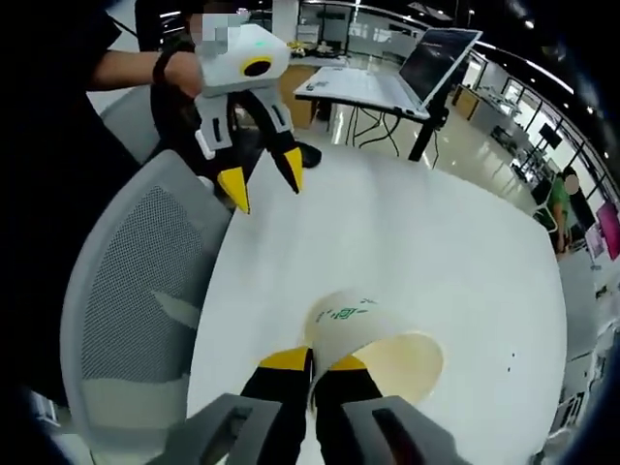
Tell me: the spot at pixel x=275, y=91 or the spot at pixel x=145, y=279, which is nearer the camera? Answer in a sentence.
Of the two, the spot at pixel x=275, y=91 and the spot at pixel x=145, y=279, the one nearest the camera is the spot at pixel x=275, y=91.

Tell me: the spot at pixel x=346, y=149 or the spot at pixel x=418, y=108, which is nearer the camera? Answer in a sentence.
Of the two, the spot at pixel x=346, y=149 and the spot at pixel x=418, y=108, the one nearest the camera is the spot at pixel x=418, y=108.

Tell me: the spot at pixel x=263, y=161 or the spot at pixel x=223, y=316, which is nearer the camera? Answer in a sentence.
Of the two, the spot at pixel x=263, y=161 and the spot at pixel x=223, y=316, the one nearest the camera is the spot at pixel x=223, y=316.

